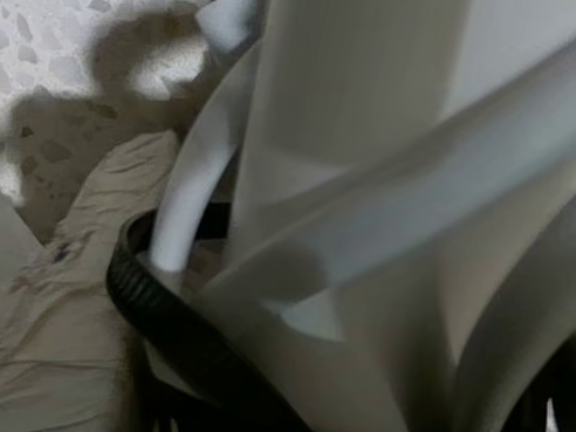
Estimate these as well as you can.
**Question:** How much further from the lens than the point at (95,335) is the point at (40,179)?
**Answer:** 2.3 in

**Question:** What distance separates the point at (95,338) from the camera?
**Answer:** 3.2 in

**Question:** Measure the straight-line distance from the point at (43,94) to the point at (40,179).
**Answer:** 0.7 in

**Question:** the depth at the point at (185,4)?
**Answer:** 4.9 in

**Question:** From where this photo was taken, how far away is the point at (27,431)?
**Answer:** 2.8 in

